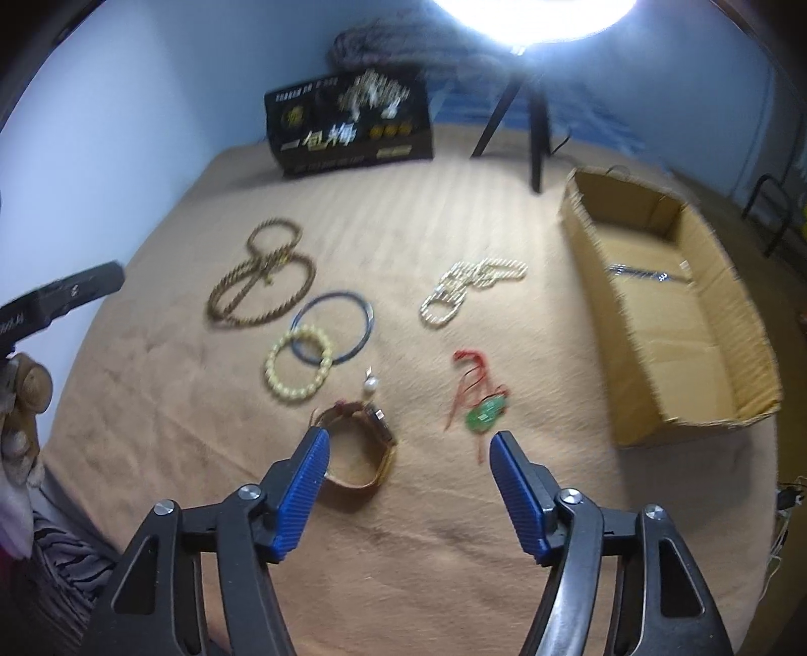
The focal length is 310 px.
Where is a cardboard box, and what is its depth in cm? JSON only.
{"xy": [368, 117], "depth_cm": 33.7}
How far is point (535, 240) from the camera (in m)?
0.28
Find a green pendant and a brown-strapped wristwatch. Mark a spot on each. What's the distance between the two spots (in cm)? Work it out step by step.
Green pendant: at (483, 415), depth ≈ 20.1 cm
Brown-strapped wristwatch: at (368, 415), depth ≈ 19.3 cm
Difference in the image plane ≈ 7.6 cm
Depth difference = 20.1 - 19.3 = 0.8 cm
Total distance = sqrt(difference in the image plane^2 + depth difference^2) = sqrt(7.6^2 + 0.8^2) = 7.6 cm
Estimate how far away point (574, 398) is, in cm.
19.9
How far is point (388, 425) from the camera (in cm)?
20.6
